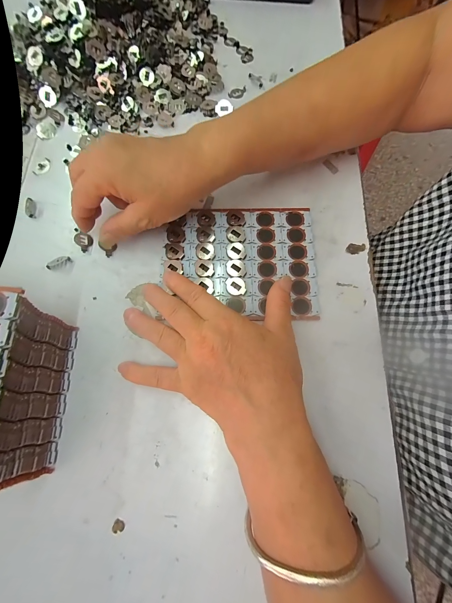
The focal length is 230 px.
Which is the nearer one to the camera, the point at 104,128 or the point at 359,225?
the point at 359,225

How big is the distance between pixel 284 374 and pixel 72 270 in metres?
0.22

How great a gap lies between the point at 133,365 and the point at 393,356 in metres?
0.23

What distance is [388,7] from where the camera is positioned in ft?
1.72

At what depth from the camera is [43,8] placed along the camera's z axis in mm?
272

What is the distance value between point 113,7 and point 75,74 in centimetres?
8.8

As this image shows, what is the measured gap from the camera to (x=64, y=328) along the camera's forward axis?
202mm

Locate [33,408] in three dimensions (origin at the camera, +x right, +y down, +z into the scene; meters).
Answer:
(-0.142, 0.078, 0.173)

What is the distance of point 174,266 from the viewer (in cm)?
22.6

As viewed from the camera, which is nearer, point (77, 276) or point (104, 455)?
point (104, 455)

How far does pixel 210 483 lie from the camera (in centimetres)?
18.1

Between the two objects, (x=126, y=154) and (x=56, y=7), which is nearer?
(x=126, y=154)

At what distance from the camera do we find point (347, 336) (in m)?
0.21

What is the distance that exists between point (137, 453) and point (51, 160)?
0.32 meters

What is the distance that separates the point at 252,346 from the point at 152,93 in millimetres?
323

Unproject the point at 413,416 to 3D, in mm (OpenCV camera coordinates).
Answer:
(144, 88, 180)

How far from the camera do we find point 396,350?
0.21 meters

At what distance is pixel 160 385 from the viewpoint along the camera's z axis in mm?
189

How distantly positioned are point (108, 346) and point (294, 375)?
0.16 metres

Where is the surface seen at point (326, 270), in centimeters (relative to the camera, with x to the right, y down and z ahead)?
(9.6, -2.9, 22.5)

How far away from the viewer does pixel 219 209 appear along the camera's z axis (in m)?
0.24
